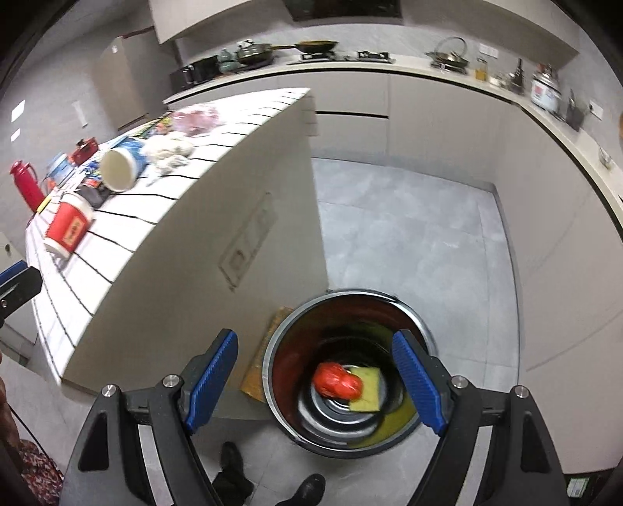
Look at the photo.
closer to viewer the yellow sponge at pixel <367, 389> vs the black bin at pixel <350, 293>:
The black bin.
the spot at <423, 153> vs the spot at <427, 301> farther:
The spot at <423, 153>.
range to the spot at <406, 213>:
1.350 metres.
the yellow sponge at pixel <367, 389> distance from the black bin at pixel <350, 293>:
0.240 metres.
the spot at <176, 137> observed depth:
0.266 metres.
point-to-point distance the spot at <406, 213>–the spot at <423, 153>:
0.526 metres.
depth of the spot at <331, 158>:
1.763 metres.
